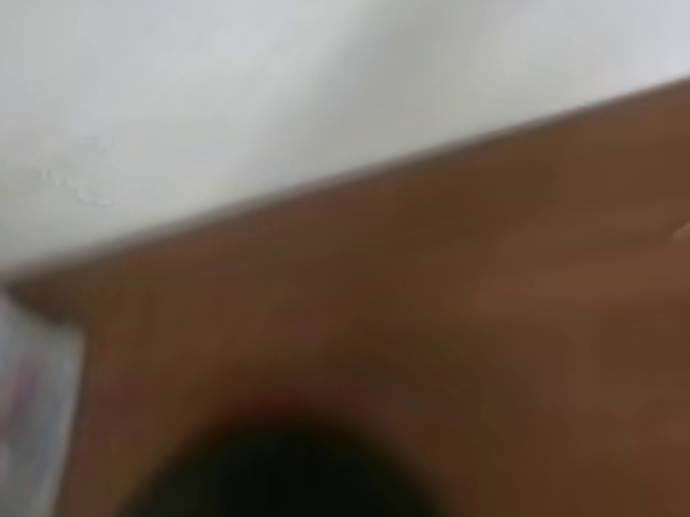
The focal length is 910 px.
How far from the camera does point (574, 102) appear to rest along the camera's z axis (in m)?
0.649

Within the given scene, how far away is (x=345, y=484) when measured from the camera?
2.068ft

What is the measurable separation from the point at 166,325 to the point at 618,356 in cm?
40.9

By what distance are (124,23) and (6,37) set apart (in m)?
0.093

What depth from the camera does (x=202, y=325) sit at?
2.564 feet

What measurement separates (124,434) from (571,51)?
0.482 meters

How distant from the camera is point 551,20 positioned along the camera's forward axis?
57.5cm

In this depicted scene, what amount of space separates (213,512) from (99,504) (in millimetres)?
135

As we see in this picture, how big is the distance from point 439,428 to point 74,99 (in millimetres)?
372

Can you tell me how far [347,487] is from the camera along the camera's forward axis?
2.063ft

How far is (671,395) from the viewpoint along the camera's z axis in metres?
0.534

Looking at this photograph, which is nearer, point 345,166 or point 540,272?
point 540,272

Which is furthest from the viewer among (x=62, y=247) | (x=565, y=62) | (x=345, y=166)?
(x=62, y=247)

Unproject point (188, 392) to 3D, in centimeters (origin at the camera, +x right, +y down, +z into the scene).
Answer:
(-13.2, 11.3, 75.8)

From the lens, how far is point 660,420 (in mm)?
531

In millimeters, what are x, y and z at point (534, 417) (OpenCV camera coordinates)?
(117, 99, 575)

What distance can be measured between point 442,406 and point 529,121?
21.8 cm

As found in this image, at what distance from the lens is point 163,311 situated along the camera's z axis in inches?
32.29

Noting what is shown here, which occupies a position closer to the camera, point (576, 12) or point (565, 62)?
point (576, 12)

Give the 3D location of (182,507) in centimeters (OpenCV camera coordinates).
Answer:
(-12.8, 19.5, 70.6)

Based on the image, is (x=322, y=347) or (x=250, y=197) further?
(x=250, y=197)

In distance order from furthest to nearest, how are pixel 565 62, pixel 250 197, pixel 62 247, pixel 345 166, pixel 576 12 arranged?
1. pixel 62 247
2. pixel 250 197
3. pixel 345 166
4. pixel 565 62
5. pixel 576 12

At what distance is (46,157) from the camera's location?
0.779 meters
